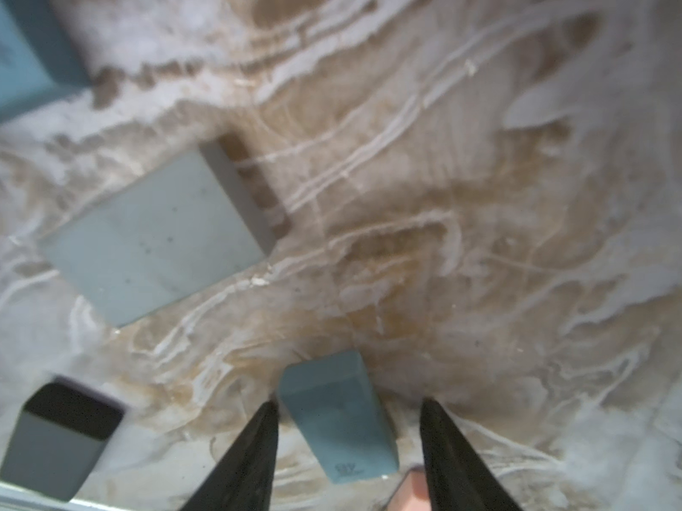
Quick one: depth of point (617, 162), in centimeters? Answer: 6.0cm
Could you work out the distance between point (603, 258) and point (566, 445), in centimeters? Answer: 7.2cm
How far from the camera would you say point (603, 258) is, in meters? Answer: 0.070m
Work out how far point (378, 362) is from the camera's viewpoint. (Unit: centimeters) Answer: 8.7cm
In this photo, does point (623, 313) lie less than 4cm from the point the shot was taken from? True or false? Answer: False
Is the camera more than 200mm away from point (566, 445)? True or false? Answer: False
